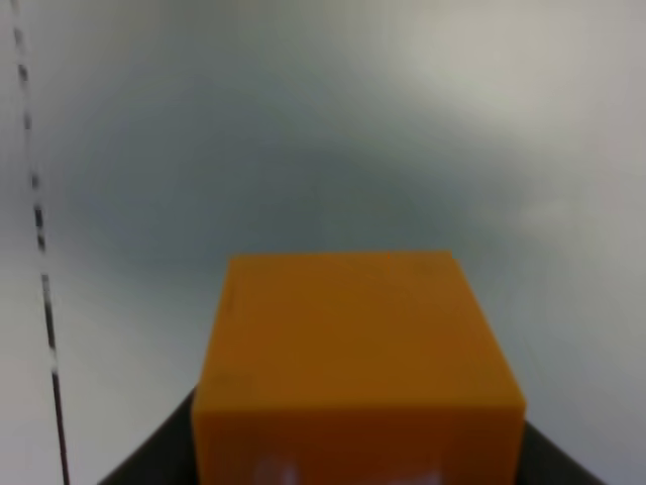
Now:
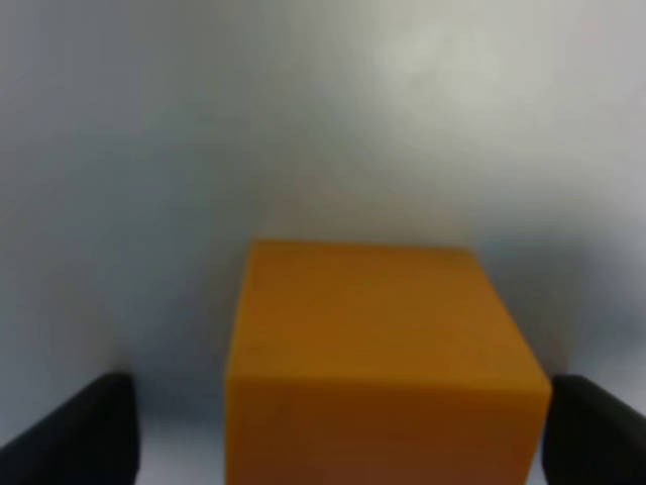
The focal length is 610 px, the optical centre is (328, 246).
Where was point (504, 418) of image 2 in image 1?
on the gripper
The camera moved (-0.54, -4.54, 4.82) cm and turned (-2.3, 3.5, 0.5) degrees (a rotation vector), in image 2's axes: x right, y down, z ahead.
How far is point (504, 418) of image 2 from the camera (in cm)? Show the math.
Same point in image 1: it moves with the camera, so can't triangulate
Depth ≈ 9.2 cm
